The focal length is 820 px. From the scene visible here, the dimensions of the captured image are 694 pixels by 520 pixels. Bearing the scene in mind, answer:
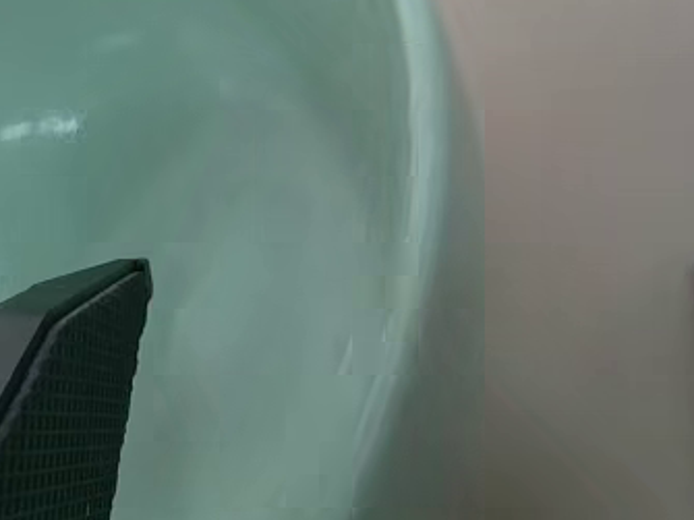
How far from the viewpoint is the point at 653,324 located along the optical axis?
0.353 feet

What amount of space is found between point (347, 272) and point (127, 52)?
60 millimetres

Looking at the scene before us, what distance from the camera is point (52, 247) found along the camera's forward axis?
15.5 centimetres

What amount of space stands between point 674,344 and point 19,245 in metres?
0.116

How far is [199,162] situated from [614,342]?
0.075 metres

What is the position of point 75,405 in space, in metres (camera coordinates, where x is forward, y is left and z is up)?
(0.079, 0.026, -0.014)

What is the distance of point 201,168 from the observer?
0.142 metres

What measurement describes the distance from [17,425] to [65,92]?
9.7 centimetres

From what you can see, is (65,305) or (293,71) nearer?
(65,305)

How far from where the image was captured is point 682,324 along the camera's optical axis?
106 millimetres

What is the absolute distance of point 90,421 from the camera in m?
0.083

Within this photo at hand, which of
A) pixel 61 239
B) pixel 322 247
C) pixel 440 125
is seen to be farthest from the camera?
pixel 61 239

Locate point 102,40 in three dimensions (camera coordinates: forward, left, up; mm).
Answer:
(144, 44, 40)

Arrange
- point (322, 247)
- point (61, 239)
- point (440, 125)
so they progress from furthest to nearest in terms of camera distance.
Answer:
point (61, 239) > point (322, 247) > point (440, 125)

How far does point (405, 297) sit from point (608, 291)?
0.175 ft

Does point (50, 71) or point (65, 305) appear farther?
point (50, 71)

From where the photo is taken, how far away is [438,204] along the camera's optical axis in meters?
0.073

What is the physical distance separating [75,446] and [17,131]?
0.293 feet

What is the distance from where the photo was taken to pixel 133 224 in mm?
149

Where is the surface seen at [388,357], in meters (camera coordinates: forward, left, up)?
(0.068, -0.003, -0.008)

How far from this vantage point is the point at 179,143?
0.144 metres

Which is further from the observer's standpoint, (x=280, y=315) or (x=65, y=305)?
(x=280, y=315)

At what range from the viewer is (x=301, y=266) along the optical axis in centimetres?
12.7
